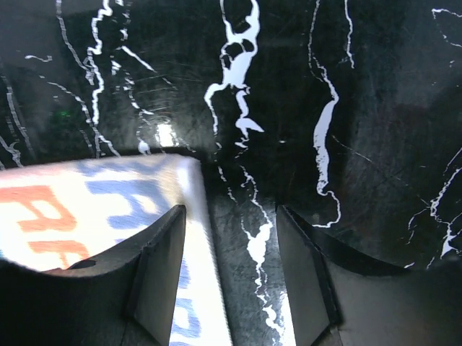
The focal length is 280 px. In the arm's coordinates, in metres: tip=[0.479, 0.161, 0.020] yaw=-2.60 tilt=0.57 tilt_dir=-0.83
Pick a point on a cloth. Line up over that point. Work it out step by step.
Cloth: pixel (66, 212)
Where the gripper would land: (232, 205)
Gap right in the image ≈ -0.098 m
Gap up in the image ≈ -0.006 m
Image right, in the arm's axes = (cos(yaw), sin(yaw)) = (cos(-2.60), sin(-2.60)) = (-0.857, -0.516)
Image up, in the arm's axes = (-sin(yaw), cos(yaw)) = (0.516, -0.857)
Move = gap right × image right + gap up × image up = -0.098 × (-0.857, -0.516) + (-0.006) × (0.516, -0.857) = (0.081, 0.056) m
Target = tip + move = (0.479, 0.161) + (0.081, 0.056) = (0.560, 0.217) m
Distance to move = √(0.081² + 0.056²) = 0.098 m
Lined up before moving (within 0.02 m)? 0.098 ≥ 0.02, so no
